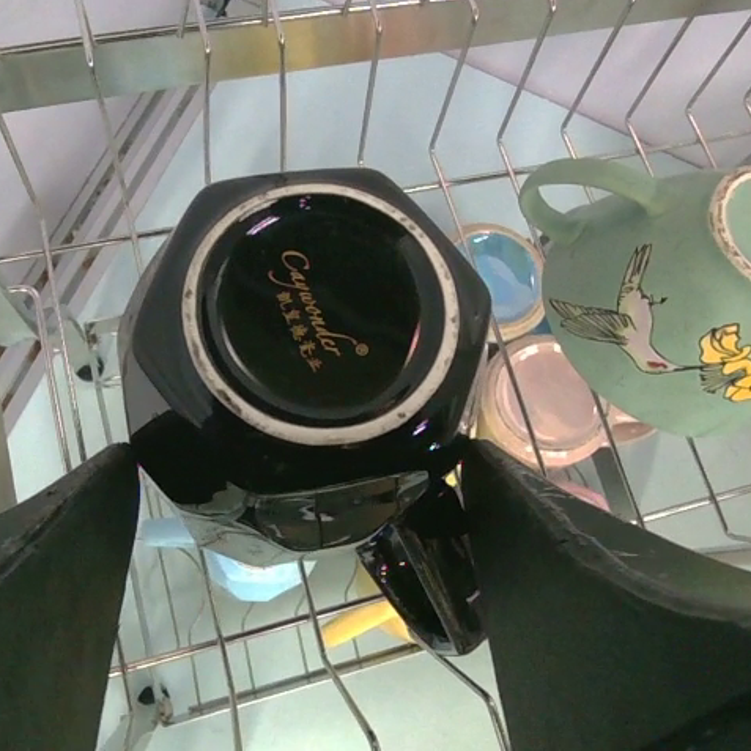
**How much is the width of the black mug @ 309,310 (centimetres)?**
Measured across, the black mug @ 309,310 comes to 6.6 centimetres.

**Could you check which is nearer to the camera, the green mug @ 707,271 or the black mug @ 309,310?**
In the depth comparison of the green mug @ 707,271 and the black mug @ 309,310, the closer one is the black mug.

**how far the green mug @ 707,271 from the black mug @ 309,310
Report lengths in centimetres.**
From the green mug @ 707,271 to the black mug @ 309,310 it is 13.6 centimetres.

